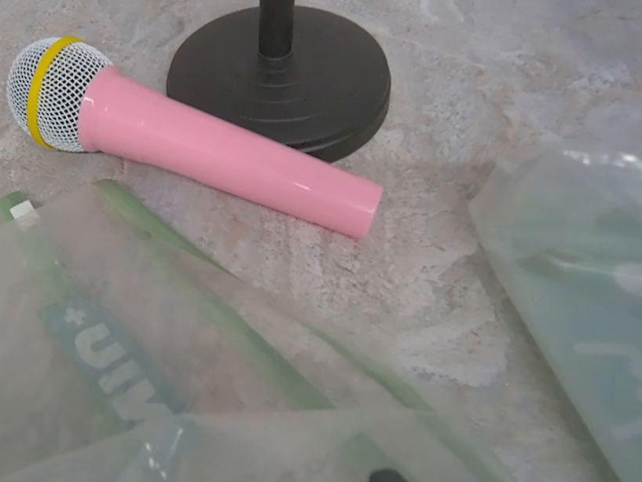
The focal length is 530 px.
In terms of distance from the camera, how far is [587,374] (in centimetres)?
20.1

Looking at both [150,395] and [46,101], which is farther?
[46,101]

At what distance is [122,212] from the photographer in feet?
0.705

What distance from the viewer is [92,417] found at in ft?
0.550

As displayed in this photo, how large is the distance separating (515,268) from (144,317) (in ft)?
0.448

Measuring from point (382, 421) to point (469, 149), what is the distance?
0.125 m

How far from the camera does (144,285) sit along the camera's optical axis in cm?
19.7

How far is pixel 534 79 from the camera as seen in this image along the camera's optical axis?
0.934ft

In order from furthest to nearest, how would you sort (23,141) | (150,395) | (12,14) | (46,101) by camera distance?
(12,14), (23,141), (46,101), (150,395)

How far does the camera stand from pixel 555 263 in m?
0.224

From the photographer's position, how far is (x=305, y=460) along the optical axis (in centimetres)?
16.8

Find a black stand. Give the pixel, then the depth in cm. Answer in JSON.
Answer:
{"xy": [280, 79], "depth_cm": 25.1}

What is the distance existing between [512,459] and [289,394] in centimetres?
6.5

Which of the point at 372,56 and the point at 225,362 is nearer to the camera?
the point at 225,362

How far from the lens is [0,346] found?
176 millimetres

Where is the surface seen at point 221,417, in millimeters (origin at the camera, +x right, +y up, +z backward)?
(-33, -53, -171)

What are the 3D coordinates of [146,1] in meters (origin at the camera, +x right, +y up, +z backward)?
(-0.112, 0.146, -0.317)

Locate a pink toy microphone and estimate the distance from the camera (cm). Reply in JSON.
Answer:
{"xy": [192, 140], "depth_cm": 21.0}

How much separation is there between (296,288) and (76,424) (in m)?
0.091
